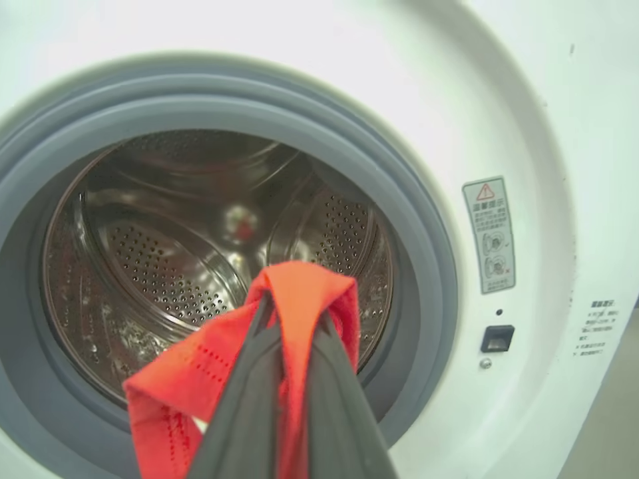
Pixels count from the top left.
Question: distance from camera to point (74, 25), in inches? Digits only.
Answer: 5.7

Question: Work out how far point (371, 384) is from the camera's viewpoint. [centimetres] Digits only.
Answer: 27.4

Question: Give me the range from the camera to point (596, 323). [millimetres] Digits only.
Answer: 237

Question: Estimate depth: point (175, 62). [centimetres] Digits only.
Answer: 15.8

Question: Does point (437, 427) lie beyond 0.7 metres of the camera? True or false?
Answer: False

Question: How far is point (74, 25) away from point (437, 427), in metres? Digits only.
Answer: 0.364

